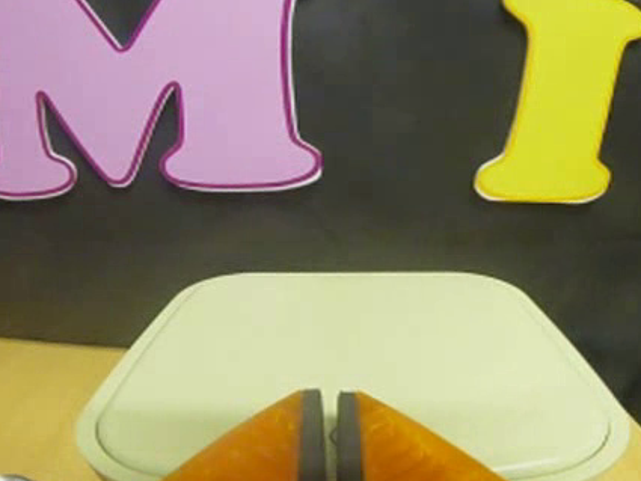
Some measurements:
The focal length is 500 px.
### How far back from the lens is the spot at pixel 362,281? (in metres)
0.298 metres

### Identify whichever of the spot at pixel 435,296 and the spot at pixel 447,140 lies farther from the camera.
the spot at pixel 447,140

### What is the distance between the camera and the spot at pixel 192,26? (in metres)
0.378 metres

